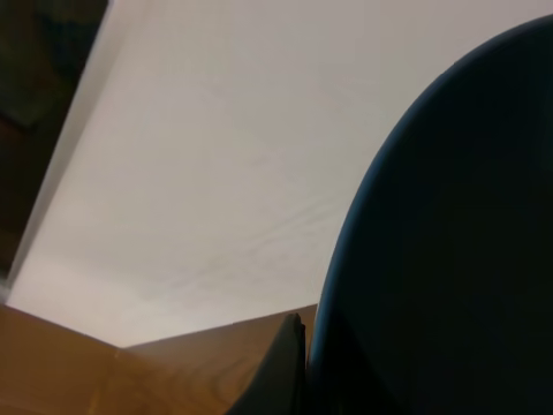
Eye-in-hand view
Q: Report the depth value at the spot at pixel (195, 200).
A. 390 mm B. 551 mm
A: A. 390 mm
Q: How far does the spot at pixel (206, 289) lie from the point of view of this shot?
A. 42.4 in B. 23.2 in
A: B. 23.2 in
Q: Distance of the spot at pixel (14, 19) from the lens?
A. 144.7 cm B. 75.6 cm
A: A. 144.7 cm
